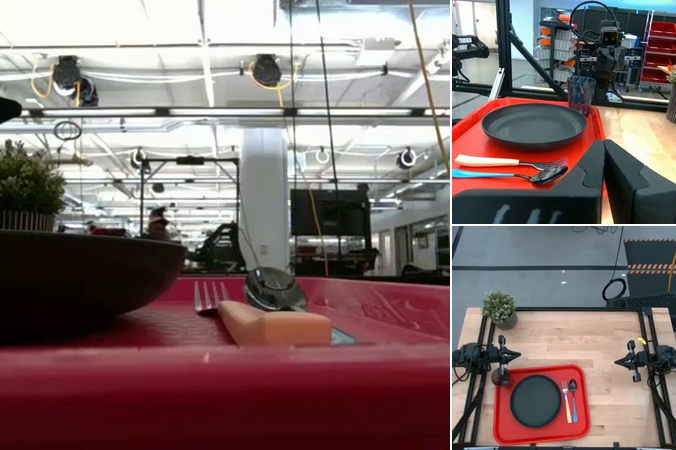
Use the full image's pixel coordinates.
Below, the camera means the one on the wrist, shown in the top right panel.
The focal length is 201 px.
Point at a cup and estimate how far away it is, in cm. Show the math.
Pixel: (582, 94)
Endpoints: (568, 95), (592, 95)
Span in pixels = 592 - 568 = 24 px
Real span ≈ 7.5 cm
Depth = focal length * real span / span in pixels = 201 * 7.5 / 24 = 62.8 cm
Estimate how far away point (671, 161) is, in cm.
42.6
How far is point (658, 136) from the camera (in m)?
0.537
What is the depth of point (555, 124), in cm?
53.6
